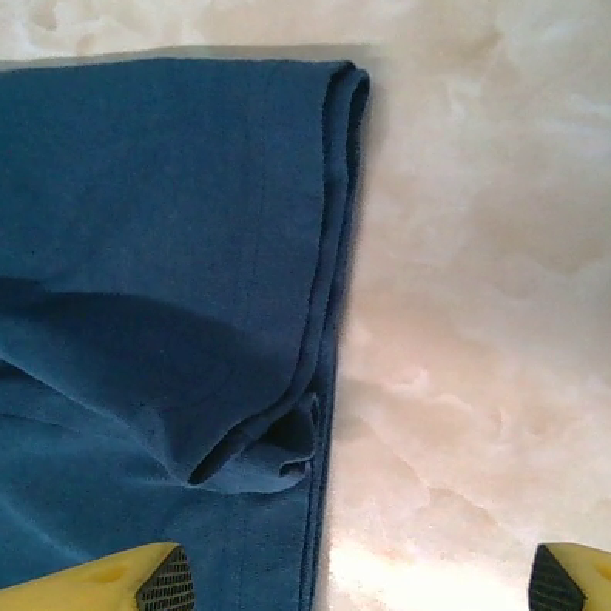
Moving forward 8 cm along where it's aimed, does the hand stay short of the t-shirt located at (x=82, y=276)? True or false?

True.

Looking at this frame, should the TCP go left to align with the t-shirt located at (x=82, y=276)? True or false?

True.

